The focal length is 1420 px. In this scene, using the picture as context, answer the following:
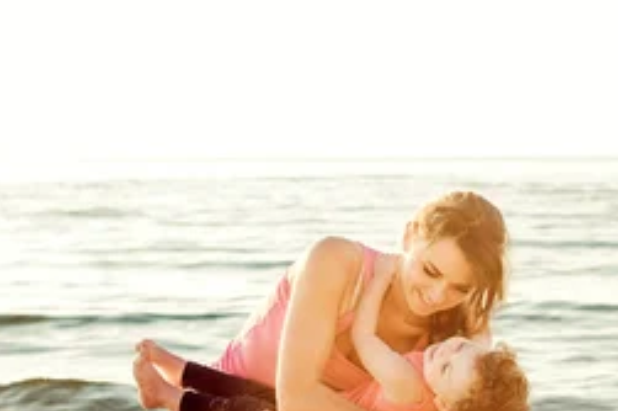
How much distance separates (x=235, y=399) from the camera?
449 cm

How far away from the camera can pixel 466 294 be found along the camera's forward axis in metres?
4.32

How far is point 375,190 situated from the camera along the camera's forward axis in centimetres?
5437

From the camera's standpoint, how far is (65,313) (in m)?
16.8

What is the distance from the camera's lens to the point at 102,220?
3350cm

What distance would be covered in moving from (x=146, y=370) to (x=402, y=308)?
35.3 inches

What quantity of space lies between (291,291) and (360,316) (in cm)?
24

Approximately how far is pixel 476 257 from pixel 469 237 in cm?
6

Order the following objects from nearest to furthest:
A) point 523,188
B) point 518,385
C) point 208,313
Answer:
point 518,385 → point 208,313 → point 523,188

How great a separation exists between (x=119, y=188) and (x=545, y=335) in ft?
128

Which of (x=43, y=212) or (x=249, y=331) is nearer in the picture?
(x=249, y=331)

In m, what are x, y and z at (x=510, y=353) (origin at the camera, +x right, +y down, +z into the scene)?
(0.61, 0.44, 4.21)

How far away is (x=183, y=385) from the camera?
15.4ft

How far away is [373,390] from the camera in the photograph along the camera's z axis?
450 centimetres

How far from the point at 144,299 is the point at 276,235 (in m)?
11.7

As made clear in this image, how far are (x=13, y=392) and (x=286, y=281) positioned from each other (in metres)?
6.98

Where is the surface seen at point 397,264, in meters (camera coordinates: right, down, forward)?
(0.28, 0.18, 4.43)

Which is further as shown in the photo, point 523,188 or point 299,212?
point 523,188

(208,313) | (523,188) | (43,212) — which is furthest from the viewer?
(523,188)

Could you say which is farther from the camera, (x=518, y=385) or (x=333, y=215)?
(x=333, y=215)

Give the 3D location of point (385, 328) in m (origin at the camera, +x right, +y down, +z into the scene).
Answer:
(0.24, 0.39, 4.51)

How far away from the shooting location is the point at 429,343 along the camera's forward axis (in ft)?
14.9

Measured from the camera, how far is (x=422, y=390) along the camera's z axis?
431 cm
